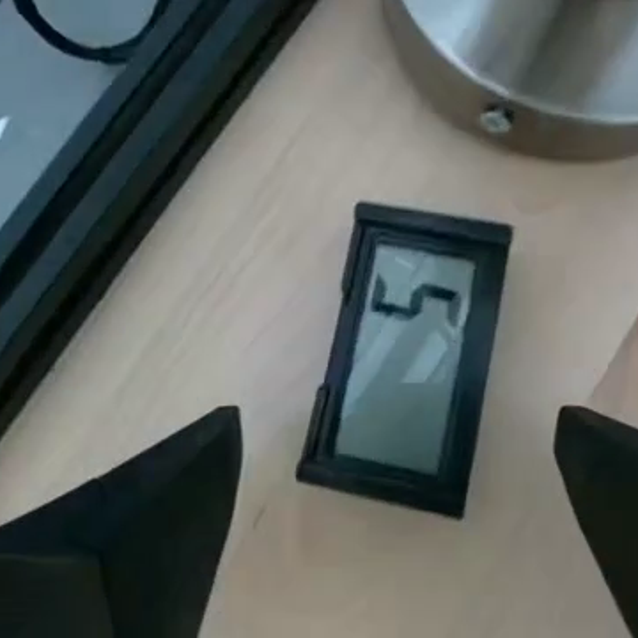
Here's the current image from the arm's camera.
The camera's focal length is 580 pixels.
what move, relative to the hand itself, reaches the grey display @ x=404, y=360
Answer: 0.1 inches to the right, 0.2 inches up and 0.8 inches forward.
